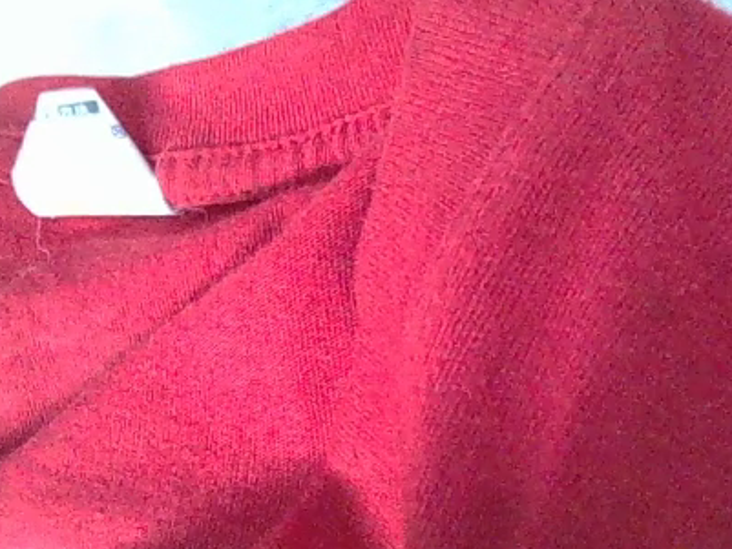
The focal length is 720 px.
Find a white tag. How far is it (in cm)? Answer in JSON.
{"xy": [84, 163], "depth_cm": 12.4}
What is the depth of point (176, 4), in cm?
32.0
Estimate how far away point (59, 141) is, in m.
0.12
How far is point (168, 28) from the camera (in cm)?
32.1
